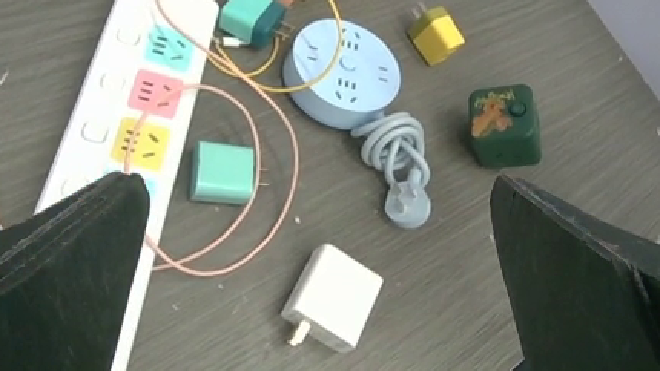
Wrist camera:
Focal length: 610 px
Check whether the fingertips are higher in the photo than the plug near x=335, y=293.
Yes.
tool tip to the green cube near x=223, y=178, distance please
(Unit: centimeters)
The separation between the fingertips and the green cube near x=223, y=178 measures 29.8 centimeters.
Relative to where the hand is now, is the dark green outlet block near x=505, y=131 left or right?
Relative to my fingers, the dark green outlet block near x=505, y=131 is on my right.
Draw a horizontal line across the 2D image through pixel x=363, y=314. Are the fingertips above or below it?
The fingertips appear above pixel x=363, y=314 in the 2D image.
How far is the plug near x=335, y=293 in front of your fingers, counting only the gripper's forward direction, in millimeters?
In the pointing direction, the distance still to close between the jaws and the plug near x=335, y=293 is 96 millimeters.
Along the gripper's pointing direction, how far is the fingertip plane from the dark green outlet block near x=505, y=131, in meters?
The remaining forward travel before the fingers are even with the dark green outlet block near x=505, y=131 is 0.244 meters.
